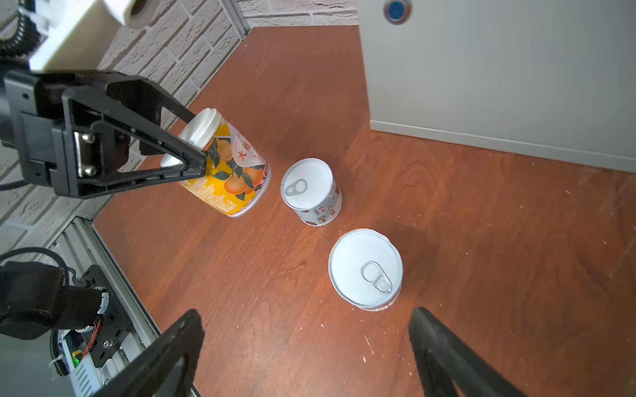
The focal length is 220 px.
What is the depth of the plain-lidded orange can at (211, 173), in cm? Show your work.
True span ≈ 6.2 cm
Edges: (192, 193), (245, 139)
Apparent span = √((245 - 192)² + (193 - 139)²) = 76 px
Depth = focal length · true span / apparent span = 220 · 6.2 / 76 = 17.9 cm
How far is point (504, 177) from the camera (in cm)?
27.8
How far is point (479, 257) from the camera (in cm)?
25.2
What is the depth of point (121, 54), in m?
0.56
